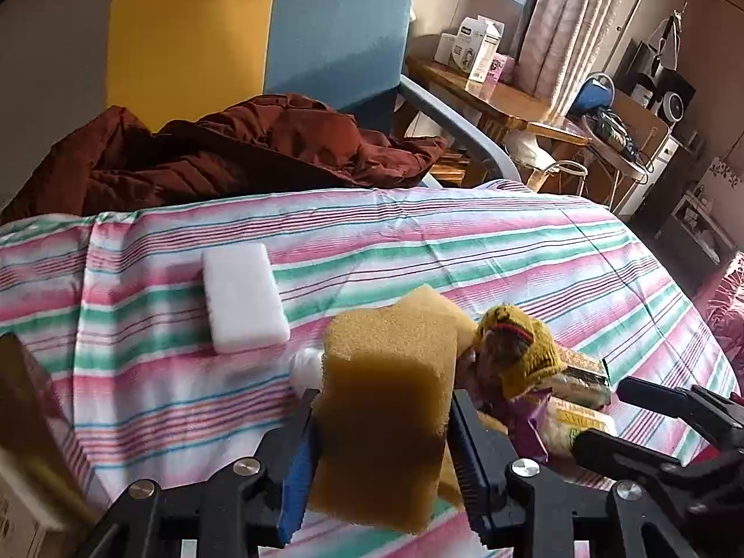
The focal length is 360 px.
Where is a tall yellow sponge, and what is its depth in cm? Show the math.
Pixel: (387, 409)
Edges: (314, 404), (446, 424)
Span in the image = sqrt((446 - 314)^2 + (424 - 404)^2) = 134 px
True span ≈ 4.0 cm
Distance from the camera = focal length * true span / span in the image = 360 * 4.0 / 134 = 10.7 cm
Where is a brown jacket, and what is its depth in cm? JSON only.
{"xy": [229, 157], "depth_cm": 41.7}
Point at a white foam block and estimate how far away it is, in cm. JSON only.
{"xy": [243, 298], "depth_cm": 26.0}
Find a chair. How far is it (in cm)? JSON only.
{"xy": [193, 28], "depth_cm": 53.2}
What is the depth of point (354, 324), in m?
0.114
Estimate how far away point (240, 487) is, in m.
0.067
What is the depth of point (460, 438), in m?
0.093
